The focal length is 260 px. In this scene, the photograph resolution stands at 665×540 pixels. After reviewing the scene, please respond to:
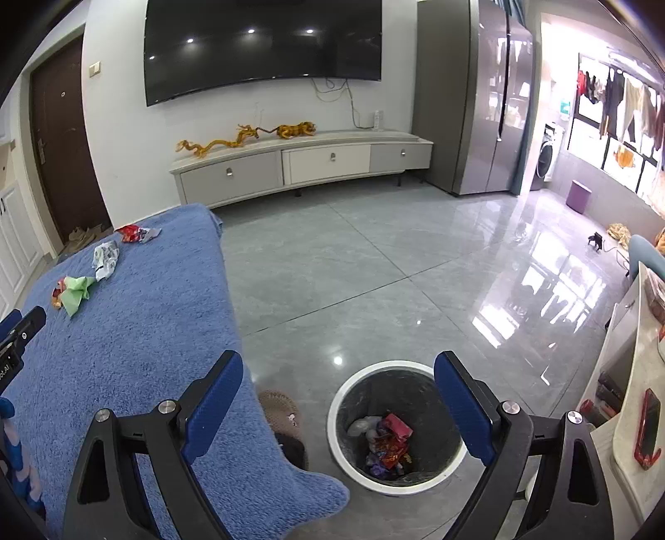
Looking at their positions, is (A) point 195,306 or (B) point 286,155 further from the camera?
(B) point 286,155

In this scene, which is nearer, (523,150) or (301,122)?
(301,122)

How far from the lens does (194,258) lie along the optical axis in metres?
0.34

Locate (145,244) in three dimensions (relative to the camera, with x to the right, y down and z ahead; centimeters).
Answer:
(-36.6, -7.4, 38.2)

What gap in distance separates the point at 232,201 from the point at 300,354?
1.03 metres

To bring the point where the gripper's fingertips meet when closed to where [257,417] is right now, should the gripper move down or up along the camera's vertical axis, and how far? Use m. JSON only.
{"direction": "down", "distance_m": 0.078}

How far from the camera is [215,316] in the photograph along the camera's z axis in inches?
10.48

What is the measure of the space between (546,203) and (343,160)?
7.726 feet

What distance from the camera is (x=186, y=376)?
0.677 feet

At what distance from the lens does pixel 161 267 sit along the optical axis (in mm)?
332

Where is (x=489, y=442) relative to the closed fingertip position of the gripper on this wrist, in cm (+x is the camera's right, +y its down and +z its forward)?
(4.5, 1.3, -7.2)

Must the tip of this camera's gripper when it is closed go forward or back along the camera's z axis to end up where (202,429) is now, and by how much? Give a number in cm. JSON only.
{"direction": "back", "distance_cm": 6.4}

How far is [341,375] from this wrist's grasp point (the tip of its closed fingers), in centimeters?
62.4

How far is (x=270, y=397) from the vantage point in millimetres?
589

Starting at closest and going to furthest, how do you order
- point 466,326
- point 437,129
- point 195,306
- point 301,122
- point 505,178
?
point 195,306
point 466,326
point 301,122
point 437,129
point 505,178

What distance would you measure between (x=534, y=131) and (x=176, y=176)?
9.456ft

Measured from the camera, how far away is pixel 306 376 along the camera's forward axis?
70.6 cm

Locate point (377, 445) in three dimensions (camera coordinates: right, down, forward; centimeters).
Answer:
(8.6, 35.7, 48.0)

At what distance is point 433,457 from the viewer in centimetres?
38.8

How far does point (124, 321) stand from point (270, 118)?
157.3cm

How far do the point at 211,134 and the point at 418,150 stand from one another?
57.57 inches

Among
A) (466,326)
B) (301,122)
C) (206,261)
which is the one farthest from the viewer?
(301,122)

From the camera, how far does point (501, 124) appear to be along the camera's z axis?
4.674 feet

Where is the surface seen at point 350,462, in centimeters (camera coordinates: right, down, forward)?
(1.8, 27.7, 32.5)

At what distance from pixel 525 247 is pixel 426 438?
1.41 m

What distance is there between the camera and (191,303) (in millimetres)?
279

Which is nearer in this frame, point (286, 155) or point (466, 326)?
point (466, 326)
